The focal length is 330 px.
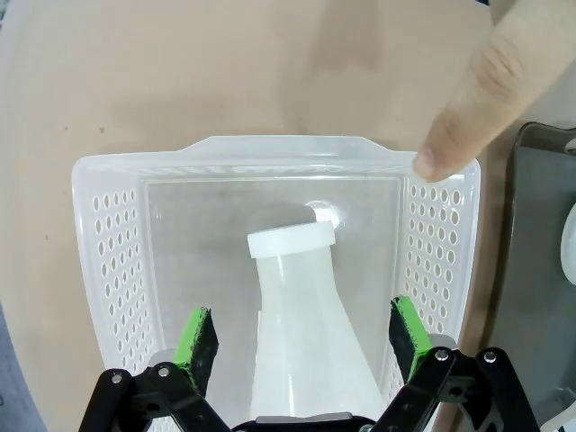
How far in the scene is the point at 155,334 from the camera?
224 millimetres

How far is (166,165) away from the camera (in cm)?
14.3

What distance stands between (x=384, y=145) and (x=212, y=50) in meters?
0.139

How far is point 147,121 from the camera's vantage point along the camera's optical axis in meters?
0.202

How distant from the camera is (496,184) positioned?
241mm

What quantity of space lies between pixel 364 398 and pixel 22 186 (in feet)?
0.959

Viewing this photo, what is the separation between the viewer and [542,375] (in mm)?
299

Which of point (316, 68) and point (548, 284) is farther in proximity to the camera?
point (548, 284)

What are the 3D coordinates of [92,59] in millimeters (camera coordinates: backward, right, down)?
(-188, -143, -118)

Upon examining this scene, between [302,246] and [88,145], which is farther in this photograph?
[88,145]

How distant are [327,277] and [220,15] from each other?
190 mm

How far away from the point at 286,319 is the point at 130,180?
0.420 feet

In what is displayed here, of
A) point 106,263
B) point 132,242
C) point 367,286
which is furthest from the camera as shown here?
point 367,286

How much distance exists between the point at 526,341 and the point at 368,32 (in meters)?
0.349

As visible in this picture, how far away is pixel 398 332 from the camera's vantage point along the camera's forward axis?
4.96 inches

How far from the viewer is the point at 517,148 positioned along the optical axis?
23.2 cm

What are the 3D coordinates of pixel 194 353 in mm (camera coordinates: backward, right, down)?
(-109, -34, 49)

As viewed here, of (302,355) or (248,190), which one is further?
(248,190)

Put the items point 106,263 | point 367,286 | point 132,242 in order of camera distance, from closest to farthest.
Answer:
point 106,263 → point 132,242 → point 367,286

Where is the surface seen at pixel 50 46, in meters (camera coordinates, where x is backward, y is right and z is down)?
(-0.180, -0.186, -0.137)

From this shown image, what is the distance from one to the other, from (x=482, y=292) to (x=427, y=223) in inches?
4.82

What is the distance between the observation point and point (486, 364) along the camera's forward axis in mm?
87

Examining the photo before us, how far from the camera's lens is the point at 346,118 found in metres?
0.218
